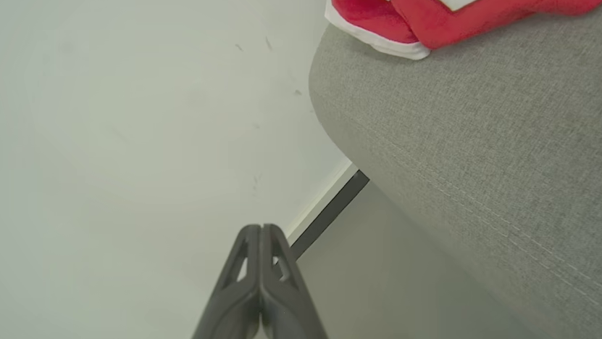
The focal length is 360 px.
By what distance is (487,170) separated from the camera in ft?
0.678

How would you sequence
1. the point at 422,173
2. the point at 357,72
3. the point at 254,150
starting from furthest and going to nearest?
the point at 254,150
the point at 357,72
the point at 422,173

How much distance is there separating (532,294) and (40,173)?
0.700 m

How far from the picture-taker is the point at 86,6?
50.7 cm

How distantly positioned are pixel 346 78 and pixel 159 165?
1.322 feet

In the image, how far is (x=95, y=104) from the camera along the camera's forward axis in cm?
56.0

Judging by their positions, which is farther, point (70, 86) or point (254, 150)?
point (254, 150)

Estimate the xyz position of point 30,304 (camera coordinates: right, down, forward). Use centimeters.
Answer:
(-58.3, 28.4, 66.6)

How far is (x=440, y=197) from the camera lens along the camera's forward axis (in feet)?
0.808

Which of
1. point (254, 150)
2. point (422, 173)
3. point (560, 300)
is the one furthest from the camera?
point (254, 150)

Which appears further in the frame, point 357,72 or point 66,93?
point 66,93

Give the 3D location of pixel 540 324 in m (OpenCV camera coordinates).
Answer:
(0.133, 0.085, 0.187)

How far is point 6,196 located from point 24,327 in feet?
1.114

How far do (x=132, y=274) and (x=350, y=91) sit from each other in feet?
2.005

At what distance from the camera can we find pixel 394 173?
12.05 inches

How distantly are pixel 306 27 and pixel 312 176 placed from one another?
268 mm

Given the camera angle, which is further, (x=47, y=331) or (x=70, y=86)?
(x=47, y=331)

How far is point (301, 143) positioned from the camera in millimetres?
686

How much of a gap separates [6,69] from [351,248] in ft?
2.163

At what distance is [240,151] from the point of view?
0.658 m

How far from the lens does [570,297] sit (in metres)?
0.163

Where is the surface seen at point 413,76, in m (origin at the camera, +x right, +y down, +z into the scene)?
(0.083, -0.068, 0.280)

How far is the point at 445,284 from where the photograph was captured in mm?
533
